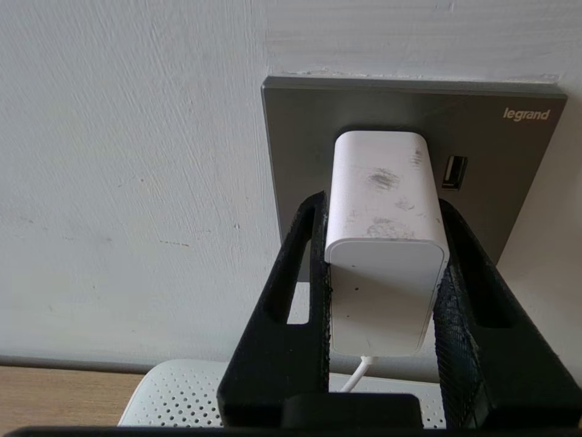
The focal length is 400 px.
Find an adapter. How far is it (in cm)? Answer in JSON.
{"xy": [381, 206], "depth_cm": 9.8}
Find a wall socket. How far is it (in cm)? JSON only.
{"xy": [499, 152], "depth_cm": 12.0}
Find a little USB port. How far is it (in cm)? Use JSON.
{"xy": [455, 173], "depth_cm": 12.6}
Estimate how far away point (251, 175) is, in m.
0.142
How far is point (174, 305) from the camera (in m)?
0.202
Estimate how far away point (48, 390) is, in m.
0.233
